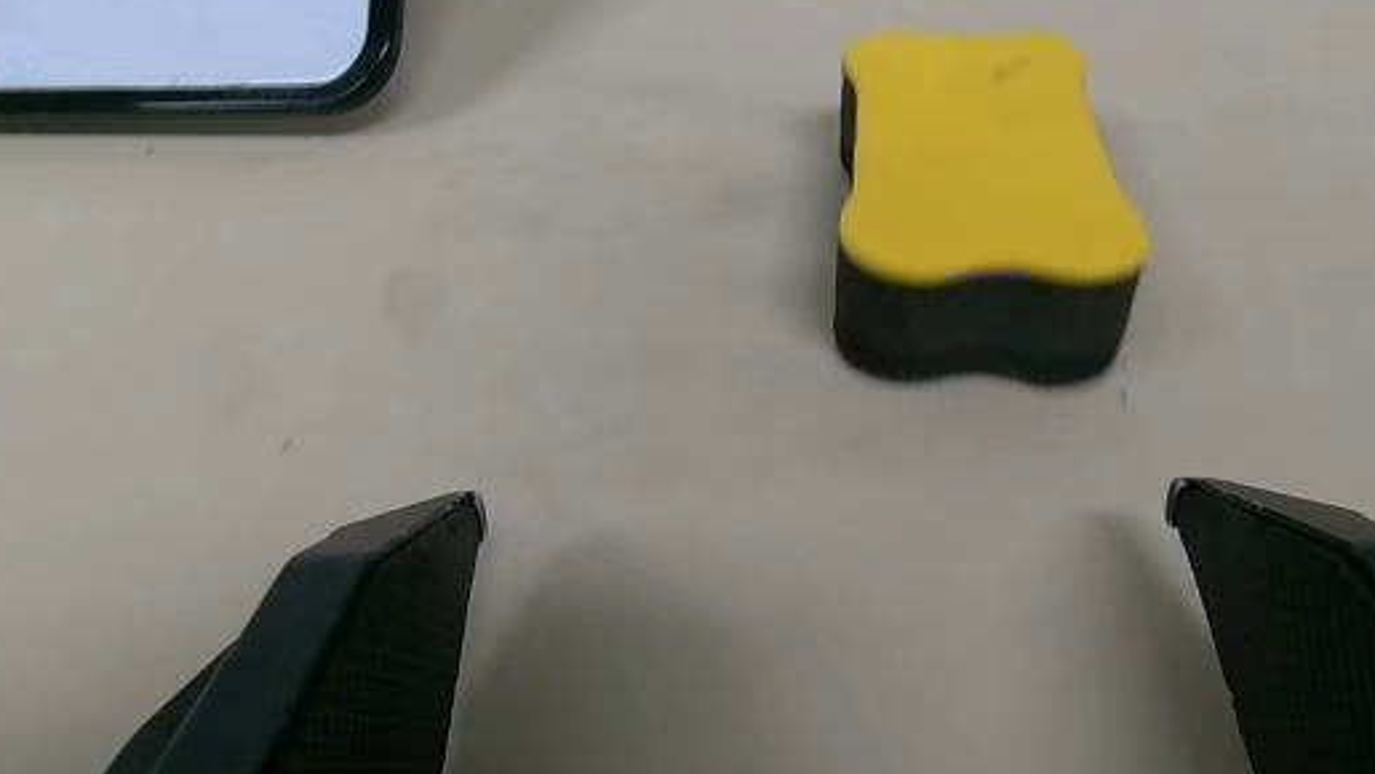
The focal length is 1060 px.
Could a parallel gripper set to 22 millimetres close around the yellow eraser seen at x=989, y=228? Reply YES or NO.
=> NO
